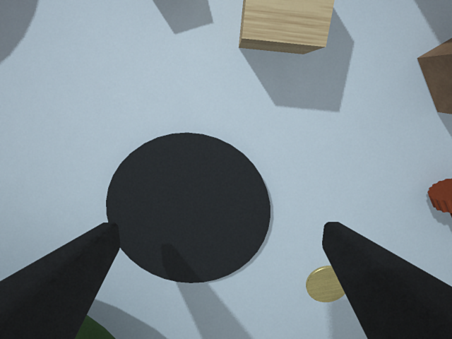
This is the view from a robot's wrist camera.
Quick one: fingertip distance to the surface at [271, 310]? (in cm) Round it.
approximately 9 cm
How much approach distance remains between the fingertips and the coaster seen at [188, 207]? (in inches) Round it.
approximately 1 in
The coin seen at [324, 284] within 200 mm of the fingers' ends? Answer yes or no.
yes
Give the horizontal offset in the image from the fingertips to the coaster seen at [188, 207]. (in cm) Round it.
left by 2 cm
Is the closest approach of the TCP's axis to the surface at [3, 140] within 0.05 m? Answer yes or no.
no
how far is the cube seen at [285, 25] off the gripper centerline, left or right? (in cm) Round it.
right by 2 cm
